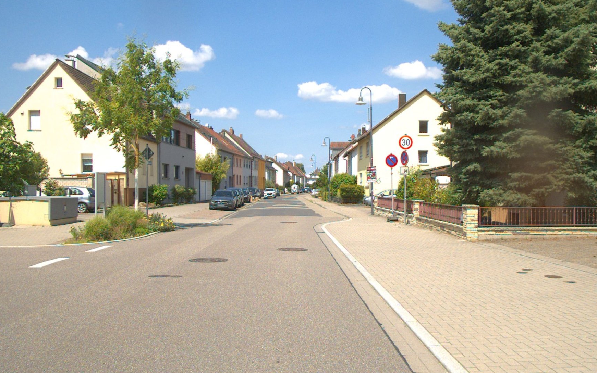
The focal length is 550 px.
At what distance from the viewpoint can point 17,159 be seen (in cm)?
2362

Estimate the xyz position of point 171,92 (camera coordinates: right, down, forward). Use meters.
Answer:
(-4.78, -3.37, 20.89)

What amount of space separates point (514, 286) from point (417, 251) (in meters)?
5.15

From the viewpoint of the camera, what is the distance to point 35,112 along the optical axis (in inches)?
1555

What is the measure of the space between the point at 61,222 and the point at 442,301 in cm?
1879

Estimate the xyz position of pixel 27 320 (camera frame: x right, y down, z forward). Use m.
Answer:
(-3.22, 1.51, 6.60)

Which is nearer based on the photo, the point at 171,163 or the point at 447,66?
the point at 447,66

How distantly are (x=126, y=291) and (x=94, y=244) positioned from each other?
8.74m

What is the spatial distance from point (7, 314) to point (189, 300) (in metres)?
2.27

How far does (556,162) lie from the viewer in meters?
16.1

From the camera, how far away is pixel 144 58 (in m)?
20.4

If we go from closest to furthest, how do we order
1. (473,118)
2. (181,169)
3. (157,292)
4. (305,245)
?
(157,292), (305,245), (473,118), (181,169)

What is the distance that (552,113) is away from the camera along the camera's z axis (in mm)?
15855

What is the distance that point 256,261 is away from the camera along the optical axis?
462 inches

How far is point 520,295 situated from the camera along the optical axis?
7738 mm

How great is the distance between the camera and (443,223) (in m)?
18.5

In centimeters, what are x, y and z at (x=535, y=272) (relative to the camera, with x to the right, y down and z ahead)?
(419, 146, 976)

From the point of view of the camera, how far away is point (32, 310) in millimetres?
7193

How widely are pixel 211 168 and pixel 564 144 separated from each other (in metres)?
58.6

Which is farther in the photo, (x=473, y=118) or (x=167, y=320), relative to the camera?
(x=473, y=118)

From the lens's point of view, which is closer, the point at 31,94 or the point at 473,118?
the point at 473,118

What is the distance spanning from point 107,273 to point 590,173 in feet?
44.4

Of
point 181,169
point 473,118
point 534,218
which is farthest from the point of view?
point 181,169
